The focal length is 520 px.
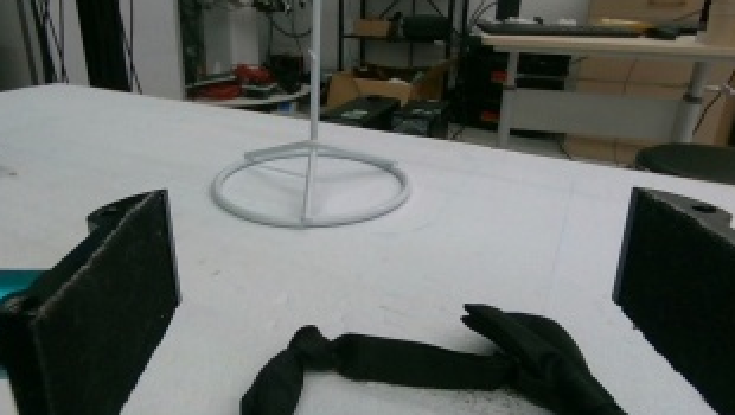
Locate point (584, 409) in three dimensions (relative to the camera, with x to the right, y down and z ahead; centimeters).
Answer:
(6.6, 6.2, 16.2)

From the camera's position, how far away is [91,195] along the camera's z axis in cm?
33.2

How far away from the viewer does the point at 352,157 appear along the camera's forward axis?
1.361 ft

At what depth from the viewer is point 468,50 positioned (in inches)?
110.64

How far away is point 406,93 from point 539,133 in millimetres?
823

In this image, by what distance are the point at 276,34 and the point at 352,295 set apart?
11.318 ft

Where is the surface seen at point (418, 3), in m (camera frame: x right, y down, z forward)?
(0.315, -1.276, 3.203)

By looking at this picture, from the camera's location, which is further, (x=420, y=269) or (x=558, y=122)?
(x=558, y=122)

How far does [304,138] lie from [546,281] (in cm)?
27.5

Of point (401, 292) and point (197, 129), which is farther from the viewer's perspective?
point (197, 129)

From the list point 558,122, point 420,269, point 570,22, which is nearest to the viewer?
point 420,269

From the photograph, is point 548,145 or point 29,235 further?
point 548,145

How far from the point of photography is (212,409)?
17.4 cm

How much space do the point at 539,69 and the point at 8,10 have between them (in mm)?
2359

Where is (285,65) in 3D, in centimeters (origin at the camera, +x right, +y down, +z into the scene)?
(-53.7, -93.1, 332.3)

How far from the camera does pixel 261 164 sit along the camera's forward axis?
397 mm

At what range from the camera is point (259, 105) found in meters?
2.948

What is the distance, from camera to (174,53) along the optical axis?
8.524 ft

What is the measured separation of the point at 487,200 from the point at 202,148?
24.2cm

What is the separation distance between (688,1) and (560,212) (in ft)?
7.431

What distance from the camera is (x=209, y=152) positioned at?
1.386 feet

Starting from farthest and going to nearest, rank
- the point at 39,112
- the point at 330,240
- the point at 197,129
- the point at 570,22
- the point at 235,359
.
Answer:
the point at 570,22 > the point at 39,112 > the point at 197,129 > the point at 330,240 > the point at 235,359

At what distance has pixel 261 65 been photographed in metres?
3.434
